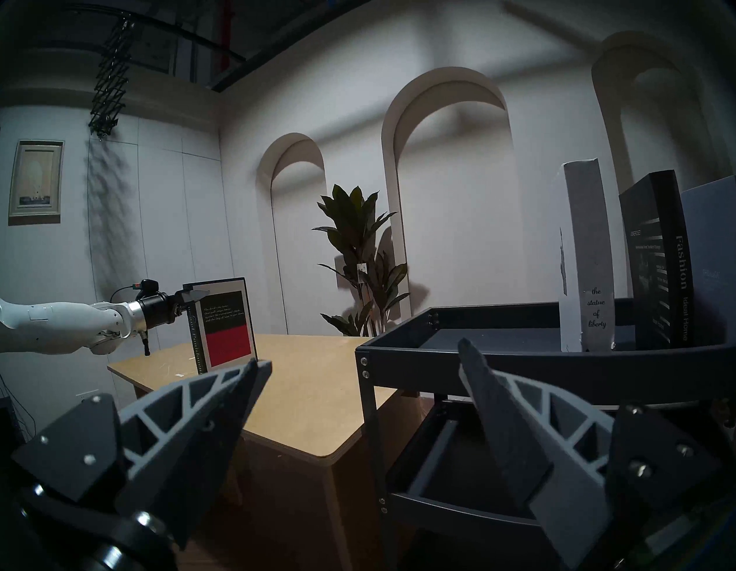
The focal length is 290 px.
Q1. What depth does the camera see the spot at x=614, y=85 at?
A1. 127.8 centimeters

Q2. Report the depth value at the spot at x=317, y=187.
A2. 237.7 centimeters

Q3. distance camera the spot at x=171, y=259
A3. 218.5 centimeters

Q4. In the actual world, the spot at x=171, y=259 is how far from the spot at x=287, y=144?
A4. 138.2 centimeters

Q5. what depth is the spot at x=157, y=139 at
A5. 207.2 centimeters

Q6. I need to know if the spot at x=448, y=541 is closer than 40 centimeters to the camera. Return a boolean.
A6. false

